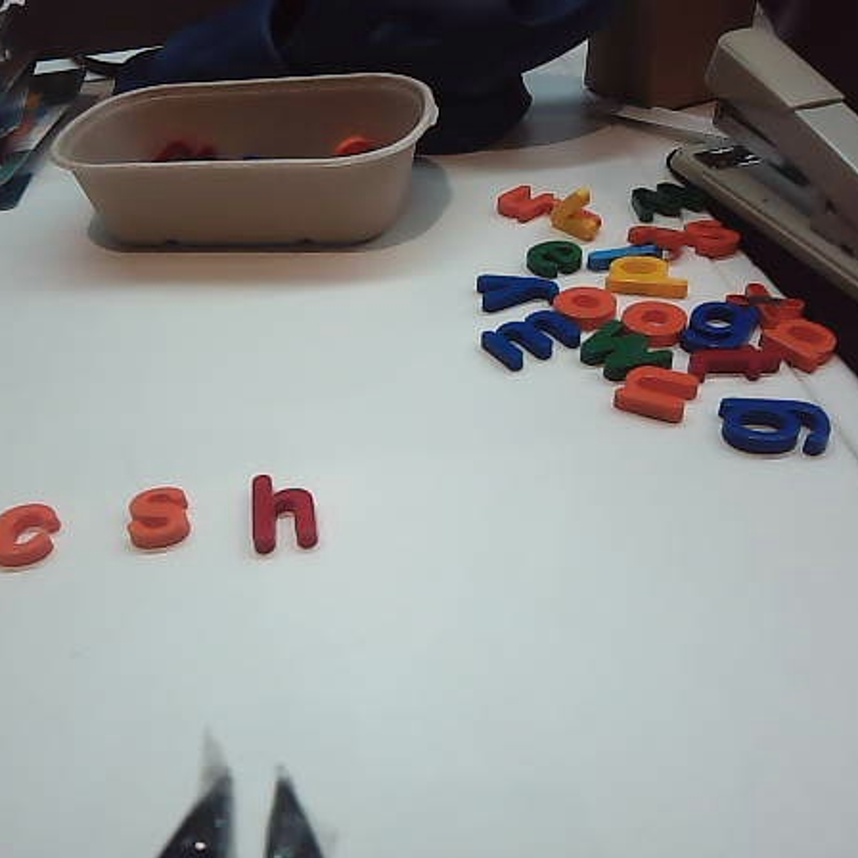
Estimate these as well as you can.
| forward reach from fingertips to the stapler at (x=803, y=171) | 31.5 centimeters. |
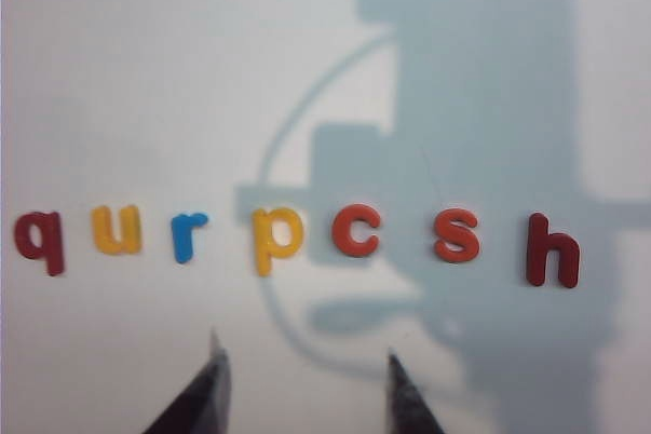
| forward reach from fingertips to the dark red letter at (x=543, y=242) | 10.7 centimeters. |
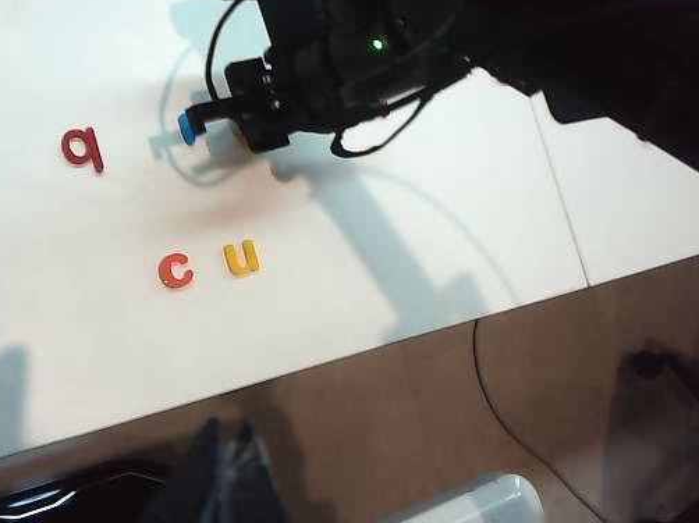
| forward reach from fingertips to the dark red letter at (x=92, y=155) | 32.4 centimeters. |
